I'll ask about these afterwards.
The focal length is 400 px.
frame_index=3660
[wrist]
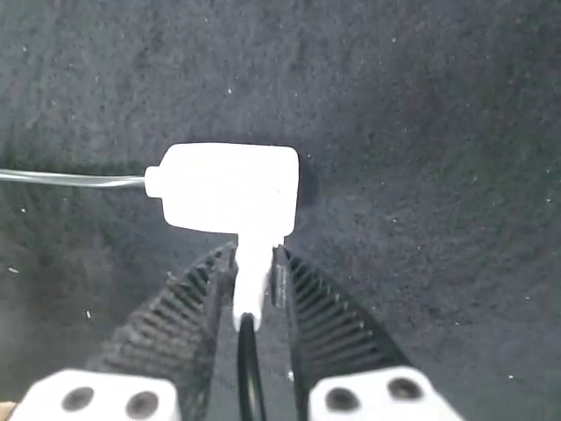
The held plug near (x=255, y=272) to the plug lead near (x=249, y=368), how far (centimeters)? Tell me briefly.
approx 2.9 centimeters
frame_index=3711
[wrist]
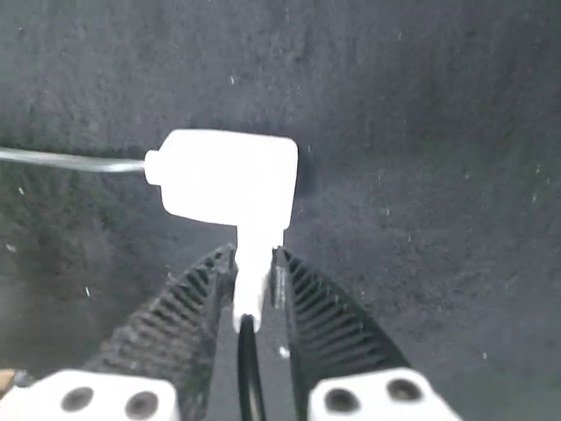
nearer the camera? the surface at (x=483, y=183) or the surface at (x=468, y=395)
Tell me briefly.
Should be the surface at (x=483, y=183).
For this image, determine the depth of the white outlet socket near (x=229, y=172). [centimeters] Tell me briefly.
Estimated at 13.7 centimeters.
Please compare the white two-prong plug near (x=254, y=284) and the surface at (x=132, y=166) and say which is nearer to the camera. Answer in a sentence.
It looks like the white two-prong plug near (x=254, y=284) is nearer.
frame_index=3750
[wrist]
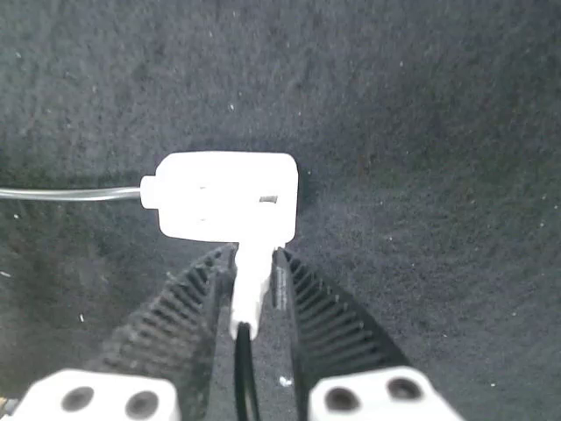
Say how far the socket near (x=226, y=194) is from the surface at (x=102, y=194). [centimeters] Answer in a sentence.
My estimate is 5.6 centimeters.
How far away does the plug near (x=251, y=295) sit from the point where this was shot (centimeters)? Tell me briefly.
11.4 centimeters from the camera.
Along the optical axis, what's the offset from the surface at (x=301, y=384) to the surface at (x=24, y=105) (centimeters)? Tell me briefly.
Roughly 6.1 centimeters farther from the camera.
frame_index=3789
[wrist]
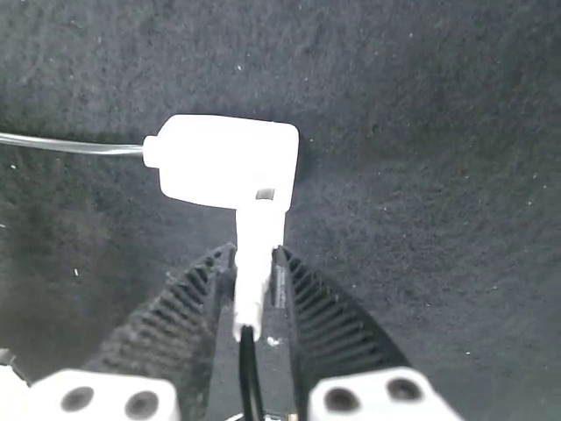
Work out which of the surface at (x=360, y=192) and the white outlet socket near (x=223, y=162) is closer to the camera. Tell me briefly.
The white outlet socket near (x=223, y=162).
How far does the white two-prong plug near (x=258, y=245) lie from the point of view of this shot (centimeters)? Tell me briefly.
About 12.4 centimeters.
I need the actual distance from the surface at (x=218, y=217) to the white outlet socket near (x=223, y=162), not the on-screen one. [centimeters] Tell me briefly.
Roughly 4.2 centimeters.
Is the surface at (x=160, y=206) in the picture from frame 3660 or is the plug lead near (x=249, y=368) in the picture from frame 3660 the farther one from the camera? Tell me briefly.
Probably the surface at (x=160, y=206) in the picture from frame 3660.
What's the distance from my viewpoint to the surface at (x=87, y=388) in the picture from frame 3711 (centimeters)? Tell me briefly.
Depth: 7.1 centimeters.
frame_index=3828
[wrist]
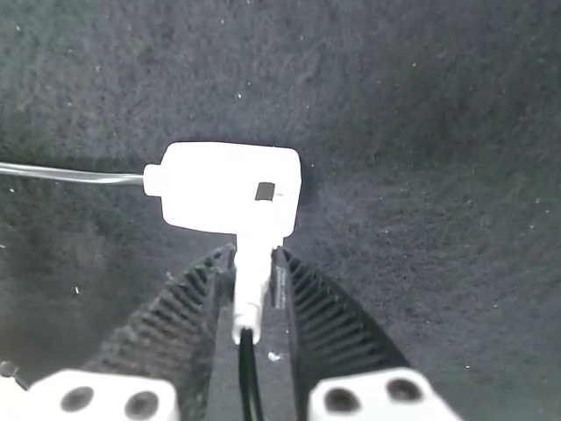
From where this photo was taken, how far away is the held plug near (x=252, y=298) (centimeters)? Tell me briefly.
Roughly 11.5 centimeters from the viewpoint.
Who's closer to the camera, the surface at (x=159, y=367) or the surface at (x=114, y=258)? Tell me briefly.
The surface at (x=159, y=367), I think.
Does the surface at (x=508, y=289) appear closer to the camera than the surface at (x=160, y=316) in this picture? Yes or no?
No
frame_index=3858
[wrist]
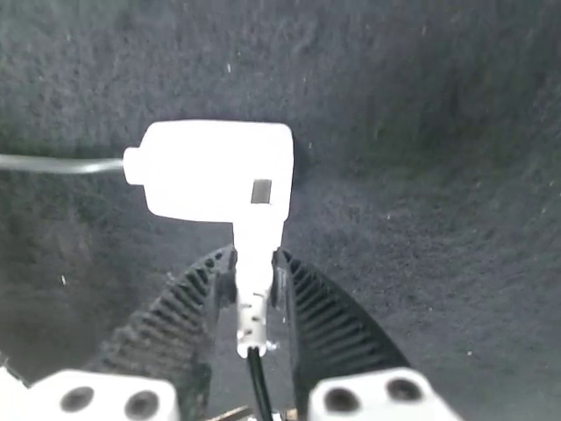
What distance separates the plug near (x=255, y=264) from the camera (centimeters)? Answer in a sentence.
The camera is 12.1 centimeters from the plug near (x=255, y=264).
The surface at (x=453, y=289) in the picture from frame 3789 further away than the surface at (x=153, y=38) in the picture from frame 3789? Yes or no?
Yes
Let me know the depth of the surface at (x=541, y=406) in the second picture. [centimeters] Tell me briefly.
Estimated at 23.3 centimeters.
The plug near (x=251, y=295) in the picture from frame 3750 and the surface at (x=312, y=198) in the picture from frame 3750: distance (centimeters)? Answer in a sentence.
My estimate is 5.3 centimeters.
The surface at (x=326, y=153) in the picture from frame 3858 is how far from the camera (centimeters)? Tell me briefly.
Maybe 13.9 centimeters.
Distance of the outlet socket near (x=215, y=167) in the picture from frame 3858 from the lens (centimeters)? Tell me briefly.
Looks like 12.7 centimeters.
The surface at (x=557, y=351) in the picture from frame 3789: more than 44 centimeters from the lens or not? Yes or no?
No
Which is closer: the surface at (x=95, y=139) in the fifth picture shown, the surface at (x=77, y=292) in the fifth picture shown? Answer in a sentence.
The surface at (x=95, y=139) in the fifth picture shown is nearer.
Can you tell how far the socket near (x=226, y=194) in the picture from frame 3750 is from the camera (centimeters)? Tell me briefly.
About 13.7 centimeters from the camera.
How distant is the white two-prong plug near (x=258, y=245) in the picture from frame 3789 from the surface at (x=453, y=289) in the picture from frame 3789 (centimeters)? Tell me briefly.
About 11.4 centimeters, straight-line.
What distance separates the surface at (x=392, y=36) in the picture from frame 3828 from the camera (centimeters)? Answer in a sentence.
I'd estimate 12.3 centimeters.
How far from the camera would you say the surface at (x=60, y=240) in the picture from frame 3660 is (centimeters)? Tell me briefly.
Around 17.5 centimeters.
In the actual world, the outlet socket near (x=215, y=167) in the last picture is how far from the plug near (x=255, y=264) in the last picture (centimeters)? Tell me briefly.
3.3 centimeters or so.
